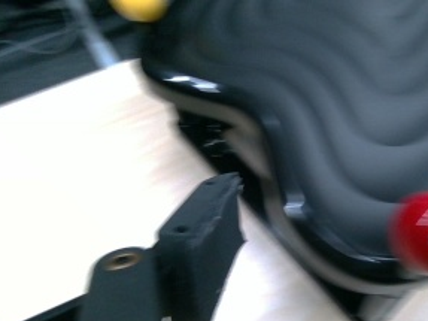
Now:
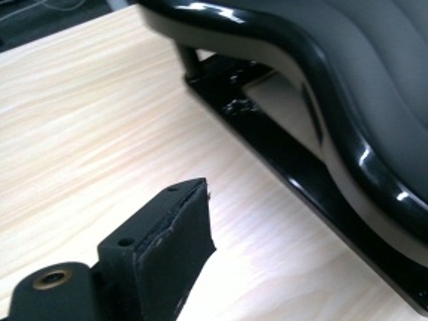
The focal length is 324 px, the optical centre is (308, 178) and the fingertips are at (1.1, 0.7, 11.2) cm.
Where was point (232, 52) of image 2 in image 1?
[211, 115]
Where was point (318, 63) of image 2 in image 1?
[275, 129]
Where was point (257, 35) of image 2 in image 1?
[229, 103]
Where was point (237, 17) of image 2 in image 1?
[214, 88]
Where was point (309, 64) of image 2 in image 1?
[269, 129]
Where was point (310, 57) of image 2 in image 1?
[270, 123]
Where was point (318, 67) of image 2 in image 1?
[275, 132]
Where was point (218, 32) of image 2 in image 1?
[201, 98]
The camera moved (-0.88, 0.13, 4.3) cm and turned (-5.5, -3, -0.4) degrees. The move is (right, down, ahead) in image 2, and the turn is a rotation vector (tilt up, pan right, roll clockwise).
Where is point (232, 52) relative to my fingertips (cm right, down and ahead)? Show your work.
Match in image 1: (211, 115)
Lens distortion: small
With the camera's turn undone = (211, 115) rotated by (5.5, 3, 0.4) degrees = (228, 83)
Shift in y = 83 - 52 = 31 px
Pixels from centre = 83 - 178 = -95 px
Depth = (focal length * move down - pixels from centre * move ahead) / shift = (324 * 0.13 - (-95) * 4.3) / 31 = (42.12 - (-408.5)) / 31 = 450.62 / 31 = 14.5 cm
Right of the camera = (x - centre x) * depth / focal length = (232 - 308) * 14.5 / 324 = -3.4 cm
Down from the camera = (y - centre y) * depth / focal length = (52 - 178) * 14.5 / 324 = -5.6 cm
From the fingertips = (right, down, depth) - fingertips = (-3.4, -5.6, 14.5) - (1.1, 0.7, 11.2) = (-4.5, -6.3, 3.3) cm
Between the fingers? no
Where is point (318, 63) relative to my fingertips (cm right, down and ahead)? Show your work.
Match in image 1: (275, 129)
Lens distortion: small
With the camera's turn undone = (275, 129) rotated by (5.5, 3, 0.4) degrees = (292, 97)
Shift in y = 97 - 63 = 34 px
Pixels from centre = 97 - 178 = -81 px
Depth = (focal length * move down - pixels from centre * move ahead) / shift = (324 * 0.13 - (-81) * 4.3) / 34 = (42.12 - (-348.3)) / 34 = 390.42 / 34 = 11.5 cm
Right of the camera = (x - centre x) * depth / focal length = (318 - 308) * 11.5 / 324 = 0.4 cm
Down from the camera = (y - centre y) * depth / focal length = (63 - 178) * 11.5 / 324 = -4.1 cm
From the fingertips = (right, down, depth) - fingertips = (0.4, -4.1, 11.5) - (1.1, 0.7, 11.2) = (-0.7, -4.8, 0.3) cm
Between the fingers? no
